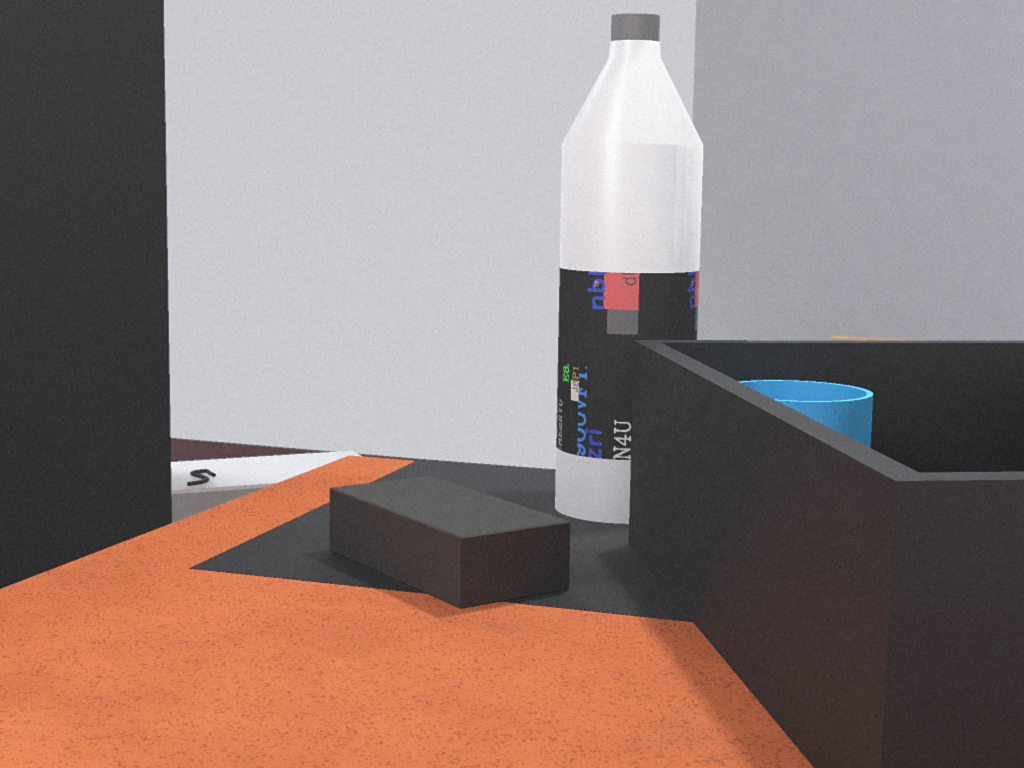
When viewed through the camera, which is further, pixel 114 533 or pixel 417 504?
pixel 114 533

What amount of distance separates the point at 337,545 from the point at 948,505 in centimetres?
44.3

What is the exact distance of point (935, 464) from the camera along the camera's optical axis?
888 millimetres

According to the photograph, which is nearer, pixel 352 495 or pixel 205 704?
pixel 205 704

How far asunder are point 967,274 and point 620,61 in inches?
149.38

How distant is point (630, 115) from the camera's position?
0.912 meters

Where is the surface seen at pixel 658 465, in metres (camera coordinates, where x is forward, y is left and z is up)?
(0.807, -0.078, -0.043)

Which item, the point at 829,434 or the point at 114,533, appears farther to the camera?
the point at 114,533

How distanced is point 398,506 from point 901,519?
379 mm

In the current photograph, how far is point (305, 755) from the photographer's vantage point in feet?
1.837

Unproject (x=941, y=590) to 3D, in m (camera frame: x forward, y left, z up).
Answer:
(0.483, -0.137, -0.066)

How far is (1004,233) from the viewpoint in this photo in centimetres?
434.6

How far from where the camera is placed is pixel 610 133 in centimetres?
91.1

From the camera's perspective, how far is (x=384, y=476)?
1071 millimetres

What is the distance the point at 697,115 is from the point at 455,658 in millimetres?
5355

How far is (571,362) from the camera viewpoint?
3.092 ft

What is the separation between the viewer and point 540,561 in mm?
773
